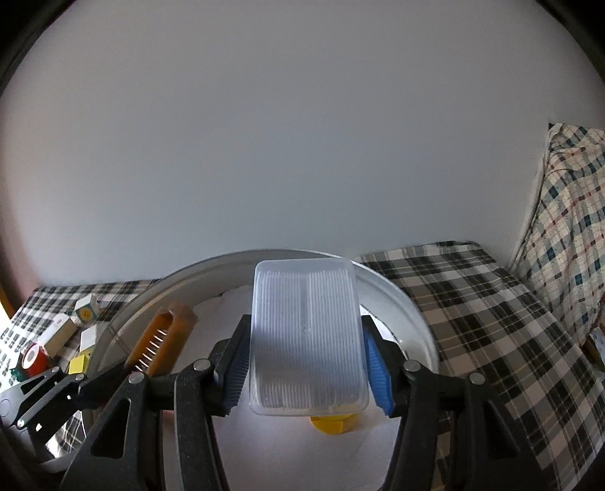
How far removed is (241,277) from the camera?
0.262 m

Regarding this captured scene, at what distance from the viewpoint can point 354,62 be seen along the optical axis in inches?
8.22

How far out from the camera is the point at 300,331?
0.101 meters

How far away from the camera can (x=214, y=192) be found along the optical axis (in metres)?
0.285

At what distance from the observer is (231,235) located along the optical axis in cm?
31.8

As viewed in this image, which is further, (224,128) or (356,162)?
(356,162)

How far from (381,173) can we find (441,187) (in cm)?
10.7

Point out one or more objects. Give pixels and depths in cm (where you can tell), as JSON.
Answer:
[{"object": "comb", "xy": [163, 340], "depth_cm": 11.2}, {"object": "clear ribbed plastic lid", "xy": [306, 336]}, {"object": "plaid cushion", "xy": [567, 234]}, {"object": "basin", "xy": [412, 314], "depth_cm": 15.3}]

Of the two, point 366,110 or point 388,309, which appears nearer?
point 388,309

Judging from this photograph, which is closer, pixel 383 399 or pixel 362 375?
pixel 383 399

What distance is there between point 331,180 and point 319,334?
0.774ft

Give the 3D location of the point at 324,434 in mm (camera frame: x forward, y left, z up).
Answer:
(128, -14, -121)

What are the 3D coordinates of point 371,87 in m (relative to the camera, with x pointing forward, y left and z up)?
(0.227, -0.085, 0.220)

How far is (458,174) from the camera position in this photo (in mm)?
289

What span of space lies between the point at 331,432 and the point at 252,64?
0.374 meters

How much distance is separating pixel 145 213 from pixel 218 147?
15.5 centimetres

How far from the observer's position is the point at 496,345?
16.8 centimetres

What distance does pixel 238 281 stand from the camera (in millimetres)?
264
